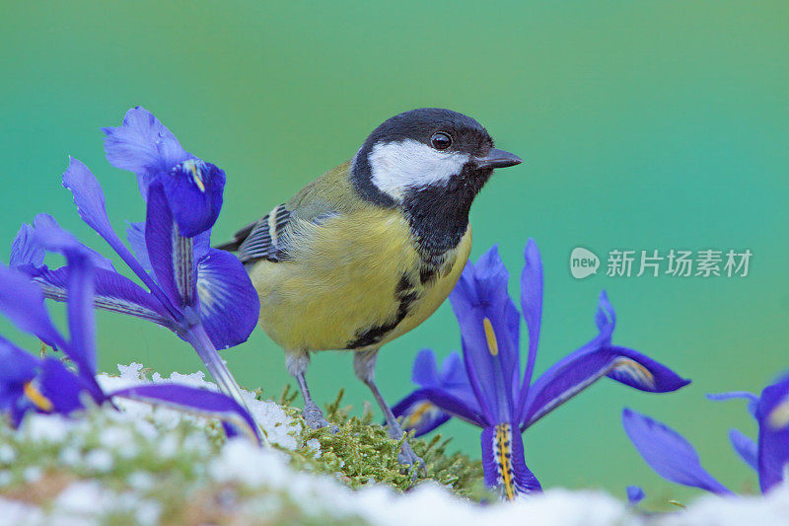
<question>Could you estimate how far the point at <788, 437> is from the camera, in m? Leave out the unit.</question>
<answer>0.219</answer>
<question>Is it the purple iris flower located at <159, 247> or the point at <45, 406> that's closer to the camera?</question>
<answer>point at <45, 406></answer>
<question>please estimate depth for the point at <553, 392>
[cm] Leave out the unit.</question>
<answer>26.9</answer>
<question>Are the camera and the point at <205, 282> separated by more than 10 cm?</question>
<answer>Yep.</answer>
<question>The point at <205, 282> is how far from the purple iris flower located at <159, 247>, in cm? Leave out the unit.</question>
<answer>2.5</answer>
